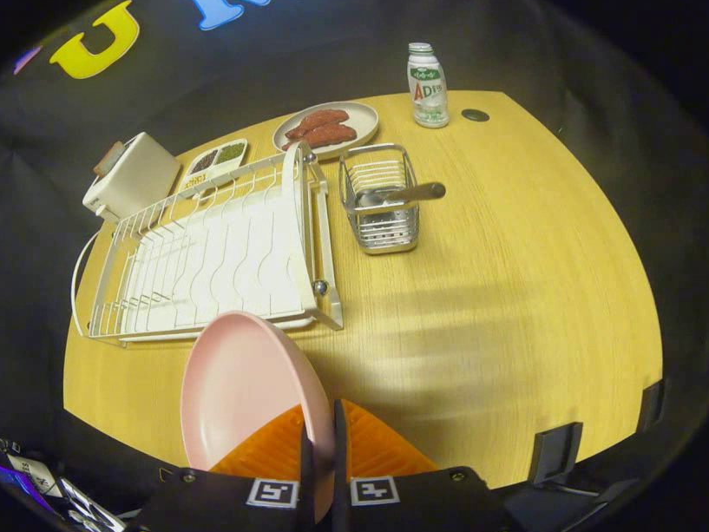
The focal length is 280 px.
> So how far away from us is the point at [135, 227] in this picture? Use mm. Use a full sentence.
Relative to the camera, the point at [135, 227] sits at a depth of 458 mm.
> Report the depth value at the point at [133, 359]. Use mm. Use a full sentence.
The distance from the camera to the point at [133, 359] comes out to 343 mm.
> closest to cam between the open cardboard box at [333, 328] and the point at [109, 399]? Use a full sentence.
This image doesn't seem to have an open cardboard box in it.
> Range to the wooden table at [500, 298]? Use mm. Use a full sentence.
From the viewpoint of this photo, the wooden table at [500, 298] is 264 mm away.
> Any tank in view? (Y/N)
N.
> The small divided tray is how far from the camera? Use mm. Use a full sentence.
The range from the camera to the small divided tray is 525 mm.
